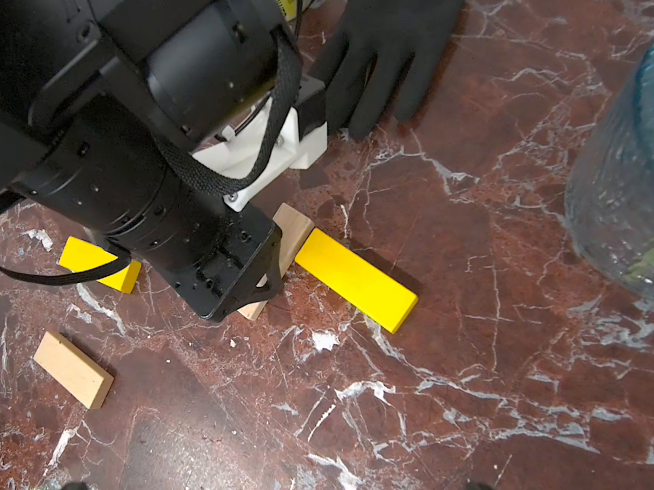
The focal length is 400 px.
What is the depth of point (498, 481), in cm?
24.8
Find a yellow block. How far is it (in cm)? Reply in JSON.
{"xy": [374, 292], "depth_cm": 28.6}
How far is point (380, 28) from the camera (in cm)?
31.4
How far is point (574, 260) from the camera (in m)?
0.259
